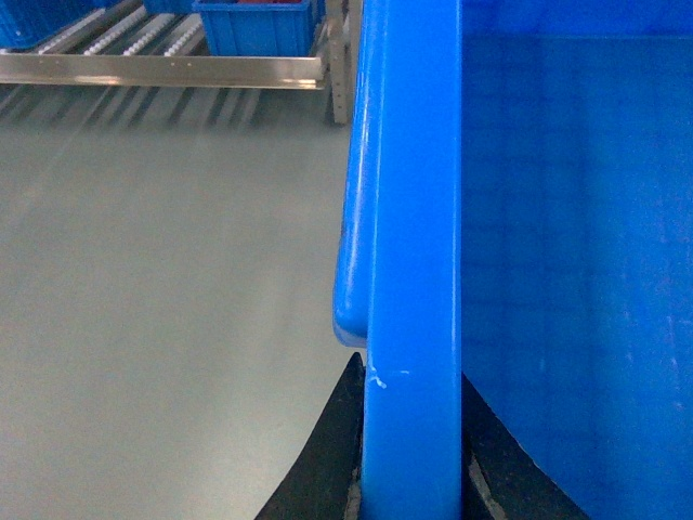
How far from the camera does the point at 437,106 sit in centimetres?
7.8

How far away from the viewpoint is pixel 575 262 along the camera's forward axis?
0.769 ft

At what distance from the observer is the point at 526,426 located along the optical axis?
0.703 ft

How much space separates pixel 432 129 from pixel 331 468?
2.33 inches

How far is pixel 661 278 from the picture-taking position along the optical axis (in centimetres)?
23.2

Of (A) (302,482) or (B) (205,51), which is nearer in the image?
(A) (302,482)

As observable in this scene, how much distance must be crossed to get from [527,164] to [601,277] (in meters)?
0.075

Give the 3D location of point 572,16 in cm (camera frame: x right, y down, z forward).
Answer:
(12.7, -15.0, 25.7)

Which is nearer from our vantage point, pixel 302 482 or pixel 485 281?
pixel 302 482

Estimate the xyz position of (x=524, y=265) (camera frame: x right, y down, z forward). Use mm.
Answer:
(90, -2, 236)

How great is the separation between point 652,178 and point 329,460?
258mm

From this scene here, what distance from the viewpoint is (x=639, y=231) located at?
237 mm

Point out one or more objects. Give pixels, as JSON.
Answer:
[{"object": "roller shelf", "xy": [161, 70]}, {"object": "grey floor", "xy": [161, 303]}]

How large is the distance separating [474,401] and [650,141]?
0.811ft

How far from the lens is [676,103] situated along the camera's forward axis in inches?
10.39

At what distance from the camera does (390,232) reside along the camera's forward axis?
0.239ft

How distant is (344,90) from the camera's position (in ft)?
4.948

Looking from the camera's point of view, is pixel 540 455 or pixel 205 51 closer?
pixel 540 455
